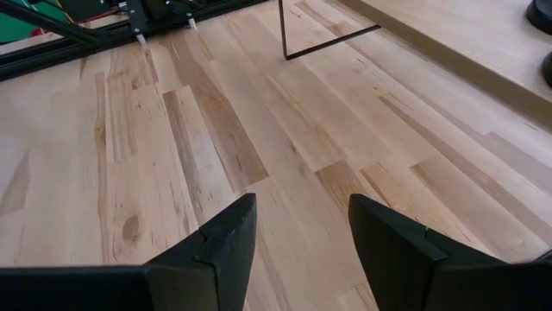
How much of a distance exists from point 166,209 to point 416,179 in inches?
10.44

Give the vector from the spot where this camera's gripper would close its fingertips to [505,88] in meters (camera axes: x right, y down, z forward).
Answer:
(0.115, -0.056, 0.046)

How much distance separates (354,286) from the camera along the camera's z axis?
231 millimetres

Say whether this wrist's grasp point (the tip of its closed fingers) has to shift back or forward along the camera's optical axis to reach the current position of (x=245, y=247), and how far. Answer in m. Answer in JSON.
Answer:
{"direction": "back", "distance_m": 0.026}

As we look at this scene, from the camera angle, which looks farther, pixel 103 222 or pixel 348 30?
pixel 348 30

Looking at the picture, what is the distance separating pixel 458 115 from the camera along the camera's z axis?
0.34m

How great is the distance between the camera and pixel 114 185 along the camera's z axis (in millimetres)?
331

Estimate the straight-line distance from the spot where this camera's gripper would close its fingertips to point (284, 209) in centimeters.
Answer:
17.9

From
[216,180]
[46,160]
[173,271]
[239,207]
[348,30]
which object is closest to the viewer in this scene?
[173,271]

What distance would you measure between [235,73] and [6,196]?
33.9cm

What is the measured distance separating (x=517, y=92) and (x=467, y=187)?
0.15m

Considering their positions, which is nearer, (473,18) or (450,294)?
(450,294)

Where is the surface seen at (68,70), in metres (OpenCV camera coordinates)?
(-0.406, -0.162, 0.526)

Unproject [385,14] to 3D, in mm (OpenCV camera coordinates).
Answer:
(82, -111, 219)

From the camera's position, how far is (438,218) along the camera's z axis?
0.850ft

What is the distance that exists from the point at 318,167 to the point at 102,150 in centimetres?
28.8

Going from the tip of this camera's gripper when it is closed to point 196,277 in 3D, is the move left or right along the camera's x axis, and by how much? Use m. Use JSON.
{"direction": "left", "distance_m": 0.025}

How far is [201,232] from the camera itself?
7.2 centimetres

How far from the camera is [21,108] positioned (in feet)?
1.51

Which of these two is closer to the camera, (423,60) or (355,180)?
(355,180)

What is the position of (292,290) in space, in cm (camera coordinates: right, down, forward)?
(1.0, 11.3, 23.4)

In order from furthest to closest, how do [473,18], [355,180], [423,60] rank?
[423,60] > [355,180] > [473,18]

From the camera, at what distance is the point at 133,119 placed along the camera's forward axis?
16.03 inches

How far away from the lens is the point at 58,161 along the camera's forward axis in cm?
36.9

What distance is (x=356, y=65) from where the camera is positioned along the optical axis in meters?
0.43

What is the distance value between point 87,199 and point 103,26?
1.443ft

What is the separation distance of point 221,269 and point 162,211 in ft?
0.88
